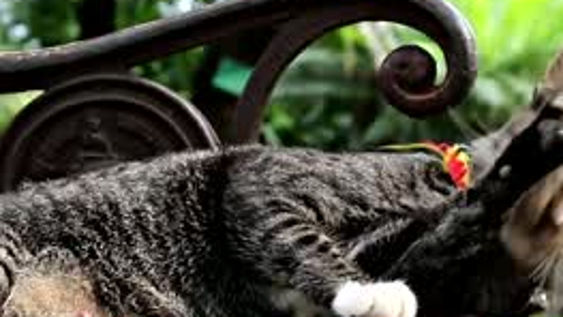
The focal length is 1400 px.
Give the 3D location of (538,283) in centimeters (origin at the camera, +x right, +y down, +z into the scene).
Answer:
(29, 14, 165)

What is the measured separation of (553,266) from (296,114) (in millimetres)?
7631

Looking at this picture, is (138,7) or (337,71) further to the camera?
(337,71)

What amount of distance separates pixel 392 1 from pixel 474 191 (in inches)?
10.9

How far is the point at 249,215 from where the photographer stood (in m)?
1.84

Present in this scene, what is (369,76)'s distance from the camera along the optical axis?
9.78 metres

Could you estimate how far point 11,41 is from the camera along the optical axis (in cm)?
822

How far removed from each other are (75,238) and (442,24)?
529 mm

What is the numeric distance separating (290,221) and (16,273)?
1.25 feet

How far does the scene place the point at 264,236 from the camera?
1.81 m

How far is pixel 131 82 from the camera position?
1864 millimetres

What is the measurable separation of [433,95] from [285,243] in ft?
0.86

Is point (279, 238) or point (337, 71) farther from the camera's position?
point (337, 71)

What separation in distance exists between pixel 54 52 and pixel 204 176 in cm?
27

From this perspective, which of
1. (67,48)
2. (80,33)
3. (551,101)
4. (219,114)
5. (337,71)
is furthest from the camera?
(337,71)

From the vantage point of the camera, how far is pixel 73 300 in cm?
174

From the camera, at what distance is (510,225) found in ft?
5.37

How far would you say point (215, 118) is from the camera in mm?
4001

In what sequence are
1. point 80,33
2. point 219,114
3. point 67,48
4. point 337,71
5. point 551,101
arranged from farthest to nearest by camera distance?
point 337,71
point 80,33
point 219,114
point 67,48
point 551,101

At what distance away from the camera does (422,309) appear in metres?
1.72

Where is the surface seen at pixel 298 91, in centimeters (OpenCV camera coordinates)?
(11, -46, 954)

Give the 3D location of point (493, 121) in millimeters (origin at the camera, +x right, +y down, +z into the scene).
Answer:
(1273, -227, 8647)

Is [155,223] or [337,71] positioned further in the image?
[337,71]
